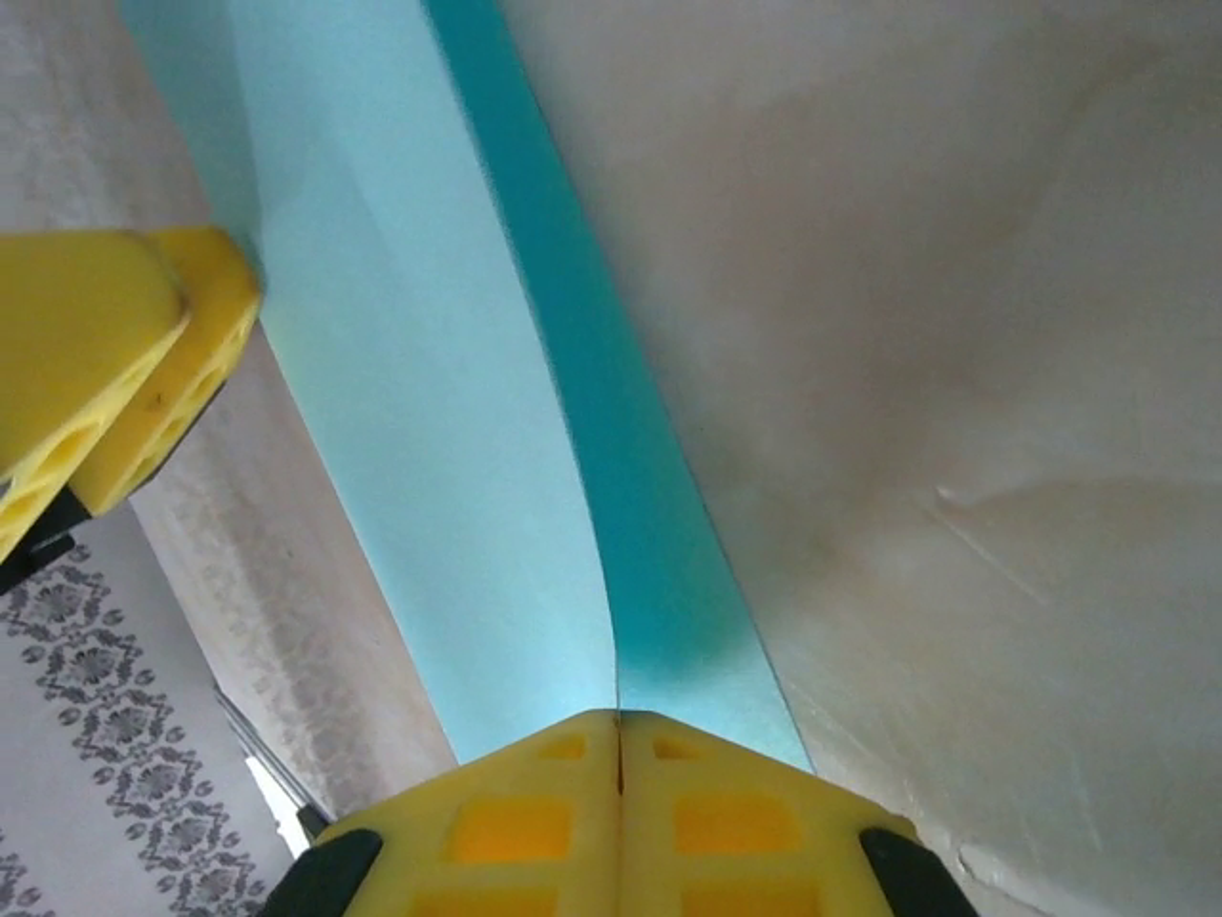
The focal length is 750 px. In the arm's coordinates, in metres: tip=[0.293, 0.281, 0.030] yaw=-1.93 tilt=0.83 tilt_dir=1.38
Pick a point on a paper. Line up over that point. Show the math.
Paper: pixel (422, 383)
Going straight down, the gripper lands at: (706, 677)
Error right in the picture ~ -0.058 m
Error up in the picture ~ 0.025 m
Picture right, in the arm's axes = (cos(yaw), sin(yaw)) = (cos(-1.93), sin(-1.93)) = (-0.352, -0.936)
Picture up, in the arm's axes = (-sin(yaw), cos(yaw)) = (0.936, -0.352)
Move = error right * picture right + error up * picture up = -0.058 * (-0.352, -0.936) + 0.025 * (0.936, -0.352) = (0.044, 0.045) m
New position = tip + move = (0.293, 0.281) + (0.044, 0.045) = (0.337, 0.326) m
Length of the move = sqrt(0.044**2 + 0.045**2) = 0.063 m
Lined up to begin with (within 0.02 m)? 0.063 >= 0.02, so no
